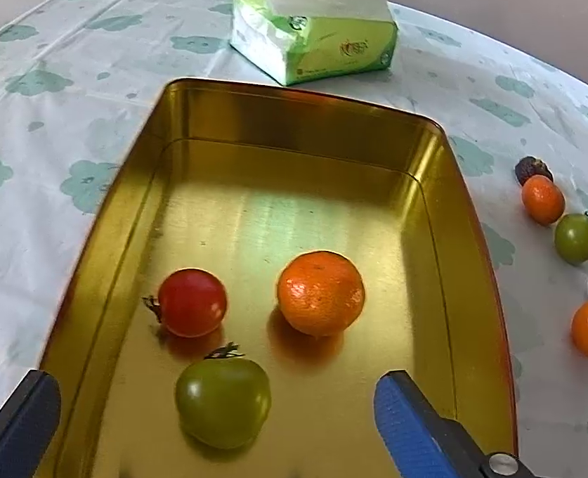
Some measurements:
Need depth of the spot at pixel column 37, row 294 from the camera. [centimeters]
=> About 19 centimeters.
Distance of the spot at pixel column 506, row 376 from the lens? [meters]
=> About 0.15 meters from the camera.
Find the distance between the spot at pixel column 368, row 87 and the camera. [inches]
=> It's about 15 inches away.
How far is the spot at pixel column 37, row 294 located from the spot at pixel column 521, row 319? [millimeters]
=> roughly 275 millimeters
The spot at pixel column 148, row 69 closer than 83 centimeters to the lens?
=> Yes
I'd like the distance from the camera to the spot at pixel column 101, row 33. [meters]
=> It's about 0.39 meters away.
